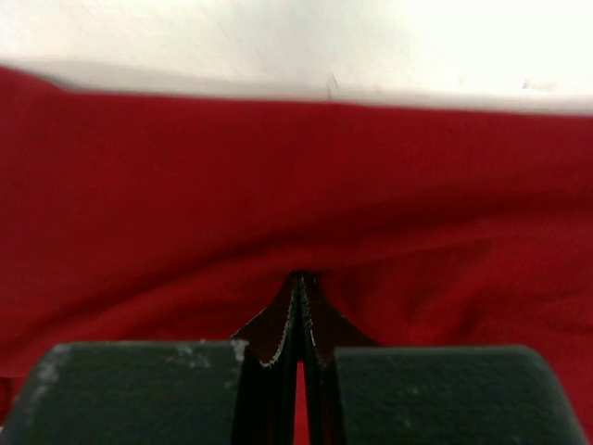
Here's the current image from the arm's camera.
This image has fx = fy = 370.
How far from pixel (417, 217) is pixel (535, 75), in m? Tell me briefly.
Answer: Estimated: 0.054 metres.
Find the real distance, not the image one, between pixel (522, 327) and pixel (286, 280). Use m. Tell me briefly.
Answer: It comes to 0.090 metres.
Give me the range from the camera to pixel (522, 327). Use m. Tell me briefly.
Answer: I'd estimate 0.135 metres.
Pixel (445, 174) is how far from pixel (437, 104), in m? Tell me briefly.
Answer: 0.022 metres or so.
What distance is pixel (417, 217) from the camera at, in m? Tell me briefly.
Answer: 0.125 metres.
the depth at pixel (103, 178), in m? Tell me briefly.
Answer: Estimated at 0.134 metres.
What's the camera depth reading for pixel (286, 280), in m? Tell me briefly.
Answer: Roughly 0.132 metres from the viewpoint.
